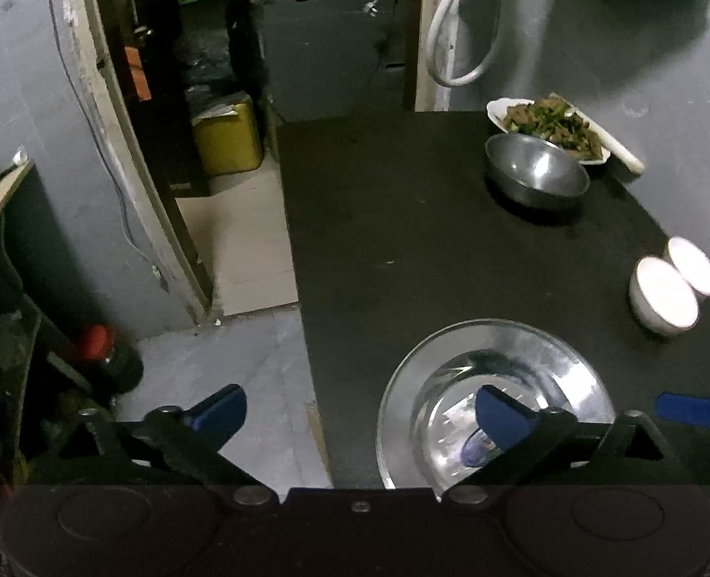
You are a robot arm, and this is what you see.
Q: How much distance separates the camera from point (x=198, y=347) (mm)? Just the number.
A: 1159
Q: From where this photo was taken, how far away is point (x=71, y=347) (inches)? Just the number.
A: 36.1
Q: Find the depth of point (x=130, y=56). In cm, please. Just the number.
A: 105.8
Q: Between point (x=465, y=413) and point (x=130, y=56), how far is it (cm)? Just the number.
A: 164.9
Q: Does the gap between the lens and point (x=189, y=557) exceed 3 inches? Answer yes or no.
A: No
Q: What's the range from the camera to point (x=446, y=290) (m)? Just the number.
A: 0.316
